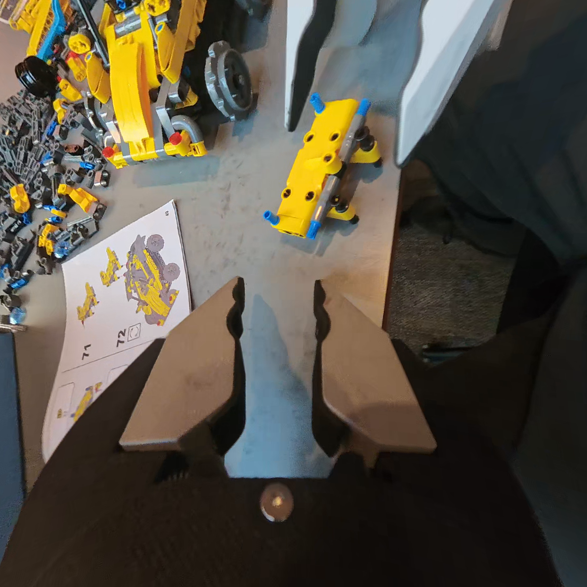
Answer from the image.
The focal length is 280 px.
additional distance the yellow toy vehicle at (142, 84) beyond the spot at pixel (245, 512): 5 inches
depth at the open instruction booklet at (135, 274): 8 inches
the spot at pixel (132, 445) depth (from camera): 2 inches
